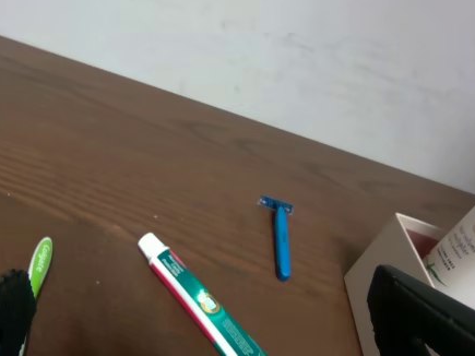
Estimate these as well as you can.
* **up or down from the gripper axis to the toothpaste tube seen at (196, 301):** down
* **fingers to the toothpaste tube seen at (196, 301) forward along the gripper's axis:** 5 in
